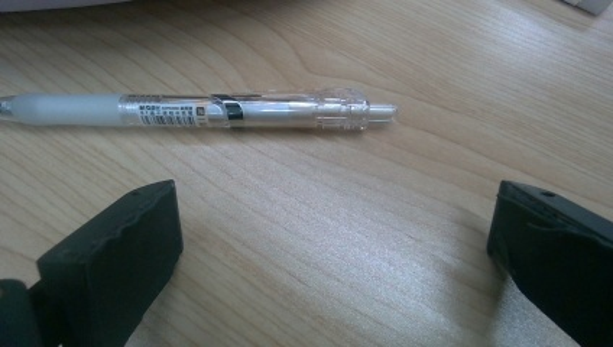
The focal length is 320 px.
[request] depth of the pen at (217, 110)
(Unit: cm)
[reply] 10.8 cm
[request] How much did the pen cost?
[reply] The photo doesn't show what the pen cost, so I can't tell.
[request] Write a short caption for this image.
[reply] Clear pen on a wood-grain table
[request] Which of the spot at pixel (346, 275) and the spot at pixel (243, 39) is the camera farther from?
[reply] the spot at pixel (243, 39)
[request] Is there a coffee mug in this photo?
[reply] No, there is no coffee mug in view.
